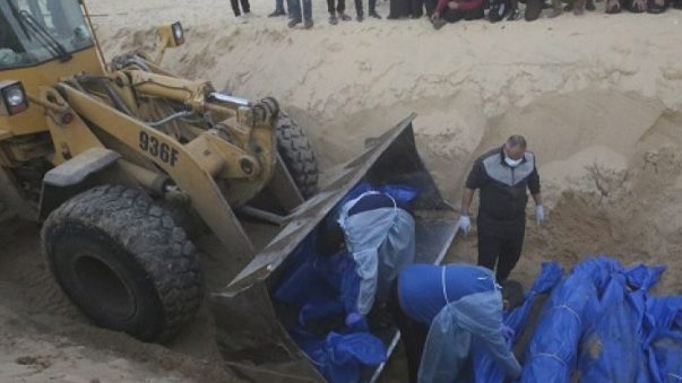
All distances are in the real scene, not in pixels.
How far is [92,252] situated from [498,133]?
13.9 ft

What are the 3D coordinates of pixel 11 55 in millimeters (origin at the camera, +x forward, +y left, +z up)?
(5232, 2611, 1080)

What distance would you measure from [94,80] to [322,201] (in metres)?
2.38

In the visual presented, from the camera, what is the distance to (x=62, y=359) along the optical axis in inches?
164

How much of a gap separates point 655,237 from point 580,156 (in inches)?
44.3

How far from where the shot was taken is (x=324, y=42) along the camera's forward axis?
8276 mm

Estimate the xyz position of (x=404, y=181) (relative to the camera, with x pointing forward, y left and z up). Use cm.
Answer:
(601, -61, 10)

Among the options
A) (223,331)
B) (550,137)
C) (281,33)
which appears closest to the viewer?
(223,331)

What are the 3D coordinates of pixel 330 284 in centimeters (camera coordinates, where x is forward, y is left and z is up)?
(500, 7, -73)

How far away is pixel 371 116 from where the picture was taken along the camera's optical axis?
7493mm

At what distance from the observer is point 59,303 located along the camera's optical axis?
5630 mm

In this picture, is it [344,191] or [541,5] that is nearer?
[344,191]

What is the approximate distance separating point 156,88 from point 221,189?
119 cm

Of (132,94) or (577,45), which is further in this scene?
(577,45)

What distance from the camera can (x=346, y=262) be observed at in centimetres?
488

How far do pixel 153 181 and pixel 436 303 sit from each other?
244cm

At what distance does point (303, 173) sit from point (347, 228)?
162cm

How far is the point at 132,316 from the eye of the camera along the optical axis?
485 cm

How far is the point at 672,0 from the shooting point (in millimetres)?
7223

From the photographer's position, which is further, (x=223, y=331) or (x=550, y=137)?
(x=550, y=137)

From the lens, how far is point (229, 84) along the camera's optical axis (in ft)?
28.3

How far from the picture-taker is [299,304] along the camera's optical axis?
4845 mm

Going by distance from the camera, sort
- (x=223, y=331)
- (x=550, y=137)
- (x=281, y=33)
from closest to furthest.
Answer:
(x=223, y=331) < (x=550, y=137) < (x=281, y=33)
